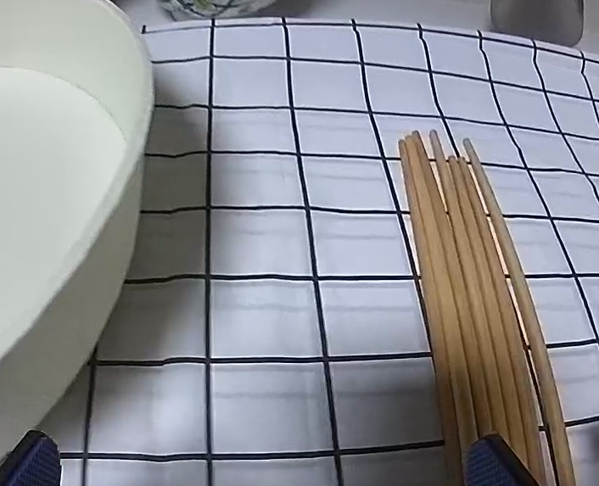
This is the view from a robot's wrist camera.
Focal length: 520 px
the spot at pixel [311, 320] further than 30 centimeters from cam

No

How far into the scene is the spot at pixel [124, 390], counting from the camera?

18.5 centimeters

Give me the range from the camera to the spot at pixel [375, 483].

17.6 centimeters

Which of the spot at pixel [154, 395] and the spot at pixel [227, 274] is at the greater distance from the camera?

The spot at pixel [227, 274]

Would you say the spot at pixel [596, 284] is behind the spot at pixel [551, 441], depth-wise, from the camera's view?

Yes

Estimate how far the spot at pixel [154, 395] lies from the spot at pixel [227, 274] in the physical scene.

6.2 centimeters

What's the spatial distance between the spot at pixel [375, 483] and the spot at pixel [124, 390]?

10.1 centimeters

